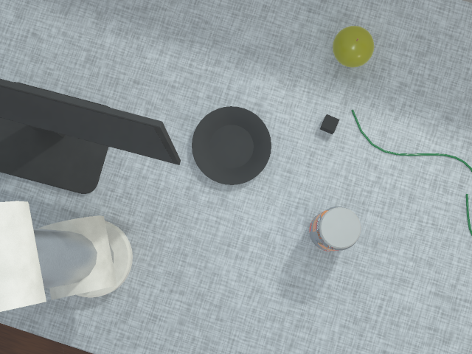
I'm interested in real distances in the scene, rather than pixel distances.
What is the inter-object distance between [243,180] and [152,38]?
0.321 metres

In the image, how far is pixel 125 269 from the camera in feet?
3.997

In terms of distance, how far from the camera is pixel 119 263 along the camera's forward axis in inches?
48.00

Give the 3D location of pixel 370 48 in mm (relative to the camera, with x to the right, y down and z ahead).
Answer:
(244, -233, 1247)

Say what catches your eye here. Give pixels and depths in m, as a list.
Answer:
- block [330, 124]: 1.263 m
- plate [231, 145]: 1.278 m

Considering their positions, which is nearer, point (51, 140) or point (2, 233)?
point (2, 233)

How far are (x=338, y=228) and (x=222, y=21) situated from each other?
18.16 inches

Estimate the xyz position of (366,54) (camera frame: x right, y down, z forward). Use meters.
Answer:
(0.235, -0.222, 1.245)

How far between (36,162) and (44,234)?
40.5cm

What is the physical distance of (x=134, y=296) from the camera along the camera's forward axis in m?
1.247

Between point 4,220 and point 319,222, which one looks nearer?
point 4,220

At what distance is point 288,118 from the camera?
1290 mm

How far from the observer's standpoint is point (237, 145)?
1278 mm

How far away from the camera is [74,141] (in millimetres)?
1270

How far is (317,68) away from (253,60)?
12.2 centimetres

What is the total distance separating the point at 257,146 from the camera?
127.5 cm

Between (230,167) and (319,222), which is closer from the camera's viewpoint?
(319,222)

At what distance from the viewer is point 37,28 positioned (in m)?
1.305
